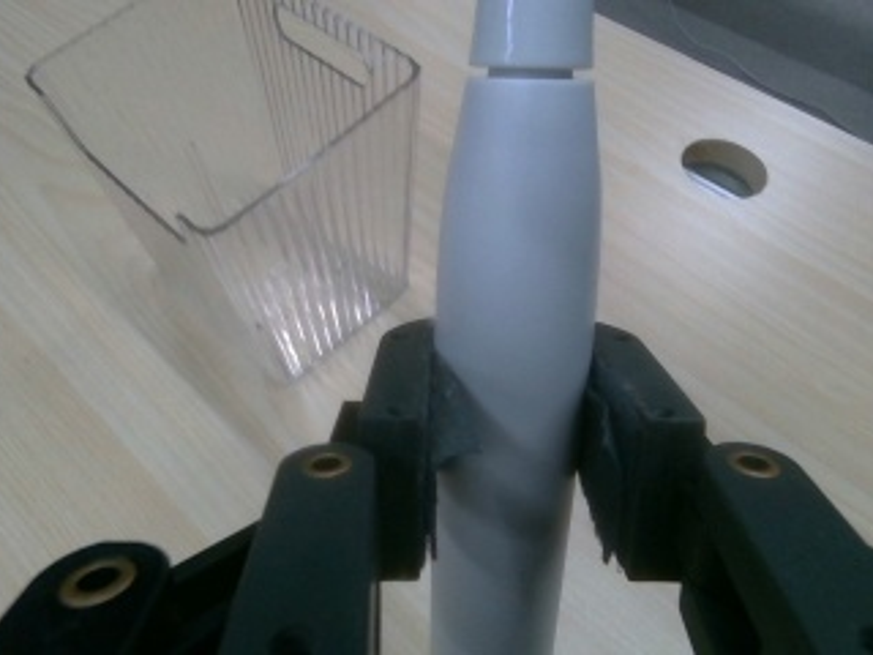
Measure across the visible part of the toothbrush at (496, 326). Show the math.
Real span ≈ 2.4 cm
Edges: (434, 323), (592, 331)
Span in pixels = √((592 − 434)² + (331 − 323)²) = 158 px
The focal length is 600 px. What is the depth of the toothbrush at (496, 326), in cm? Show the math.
Depth = focal length × real span / span in pixels = 600 × 2.4 / 158 = 9.1 cm
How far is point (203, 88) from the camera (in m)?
0.25
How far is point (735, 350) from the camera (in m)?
0.28
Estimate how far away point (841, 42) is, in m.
1.51
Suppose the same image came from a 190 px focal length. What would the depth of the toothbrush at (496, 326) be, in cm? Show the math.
Depth = focal length × real span / span in pixels = 190 × 2.4 / 158 = 2.9 cm
